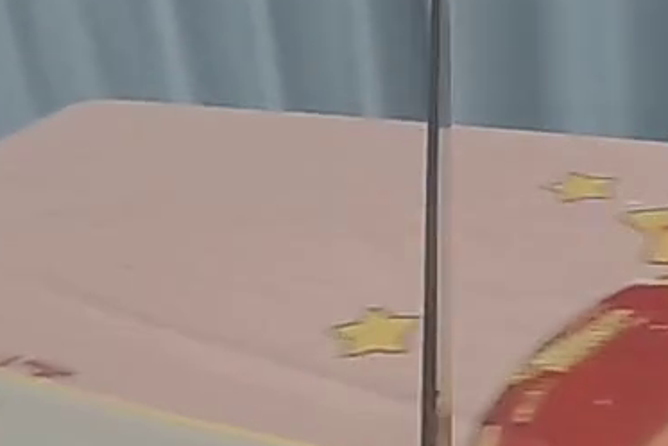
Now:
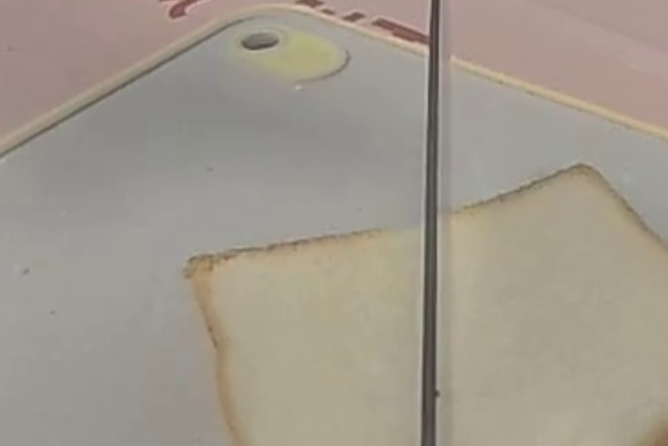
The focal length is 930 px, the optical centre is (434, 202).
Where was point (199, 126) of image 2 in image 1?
out of view
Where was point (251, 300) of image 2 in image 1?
out of view
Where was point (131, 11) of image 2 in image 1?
out of view
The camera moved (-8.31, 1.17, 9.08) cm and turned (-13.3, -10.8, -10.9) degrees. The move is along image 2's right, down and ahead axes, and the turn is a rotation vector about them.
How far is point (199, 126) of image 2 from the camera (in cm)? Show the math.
In image 1: out of view, so can't triangulate
Estimated depth ≈ 26.3 cm
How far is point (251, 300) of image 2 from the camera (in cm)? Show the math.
In image 1: out of view, so can't triangulate
Estimated depth ≈ 18.9 cm
